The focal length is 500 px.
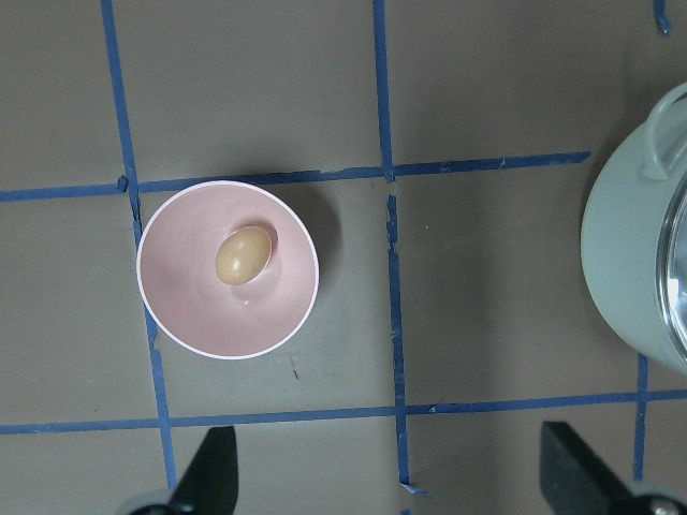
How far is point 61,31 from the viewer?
43.8 centimetres

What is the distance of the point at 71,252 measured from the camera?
0.472 meters

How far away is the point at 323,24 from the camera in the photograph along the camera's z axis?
1.423 feet

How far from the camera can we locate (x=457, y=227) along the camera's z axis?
462 millimetres

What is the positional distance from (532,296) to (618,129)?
0.169 m

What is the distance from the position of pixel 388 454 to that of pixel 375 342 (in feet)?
0.389

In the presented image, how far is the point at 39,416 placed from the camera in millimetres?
502

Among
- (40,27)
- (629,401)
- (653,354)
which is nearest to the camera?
(653,354)

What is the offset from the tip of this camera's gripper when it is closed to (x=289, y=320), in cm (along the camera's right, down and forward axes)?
(-6.3, -0.3, 26.8)

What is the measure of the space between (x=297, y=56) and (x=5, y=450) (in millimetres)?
492

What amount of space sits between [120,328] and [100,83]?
0.755 ft

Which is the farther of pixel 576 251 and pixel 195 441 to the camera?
pixel 195 441

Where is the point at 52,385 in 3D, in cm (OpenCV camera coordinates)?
(-29.7, 13.0, 49.6)

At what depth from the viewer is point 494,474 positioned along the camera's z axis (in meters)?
0.503

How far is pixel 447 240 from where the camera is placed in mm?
464

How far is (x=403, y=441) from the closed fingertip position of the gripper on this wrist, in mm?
364

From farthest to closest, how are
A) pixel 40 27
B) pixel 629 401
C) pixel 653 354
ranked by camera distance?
1. pixel 629 401
2. pixel 40 27
3. pixel 653 354

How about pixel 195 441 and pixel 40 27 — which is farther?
pixel 195 441

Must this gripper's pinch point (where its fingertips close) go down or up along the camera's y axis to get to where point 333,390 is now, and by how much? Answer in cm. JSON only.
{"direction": "down", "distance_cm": 7.4}

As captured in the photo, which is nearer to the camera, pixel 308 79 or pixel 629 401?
pixel 308 79

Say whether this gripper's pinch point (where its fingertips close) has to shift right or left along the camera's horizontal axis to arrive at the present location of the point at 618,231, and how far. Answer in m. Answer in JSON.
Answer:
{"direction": "right", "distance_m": 0.203}

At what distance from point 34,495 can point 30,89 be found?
410 mm

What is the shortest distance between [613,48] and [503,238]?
0.621 ft

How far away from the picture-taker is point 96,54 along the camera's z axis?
1.448ft

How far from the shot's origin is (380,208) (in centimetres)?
46.1

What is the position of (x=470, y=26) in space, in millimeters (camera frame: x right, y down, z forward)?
(107, -201, 432)

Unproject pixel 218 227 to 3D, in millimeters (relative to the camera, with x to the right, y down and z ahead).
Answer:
(-119, -26, 456)
